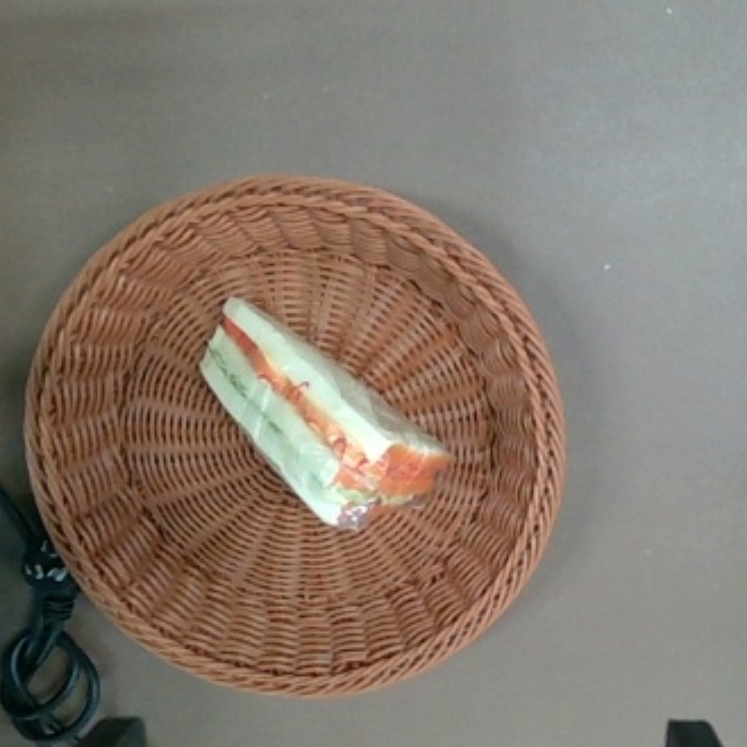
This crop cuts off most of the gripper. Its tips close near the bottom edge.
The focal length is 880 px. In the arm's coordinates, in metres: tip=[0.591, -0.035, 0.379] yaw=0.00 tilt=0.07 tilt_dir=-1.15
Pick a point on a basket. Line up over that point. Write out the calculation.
Basket: pixel (171, 521)
Going straight down, the gripper lands at: (436, 403)
Error right in the picture: about -0.161 m
Error up in the picture: about -0.070 m
Picture right, in the arm's axes = (cos(yaw), sin(yaw)) = (cos(0.00), sin(0.00)) = (1.000, 0.000)
Picture up, in the arm's axes = (-sin(yaw), cos(yaw)) = (0.000, 1.000)
Move = error right * picture right + error up * picture up = -0.161 * (1.000, 0.000) + (-0.070) * (0.000, 1.000) = (-0.161, -0.070) m
Target = tip + move = (0.591, -0.035) + (-0.161, -0.070) = (0.430, -0.105) m
Length of the move = sqrt((-0.161)^2 + (-0.070)^2) = 0.176 m
Already lined up (within 0.02 m)? 0.176 >= 0.02, so no
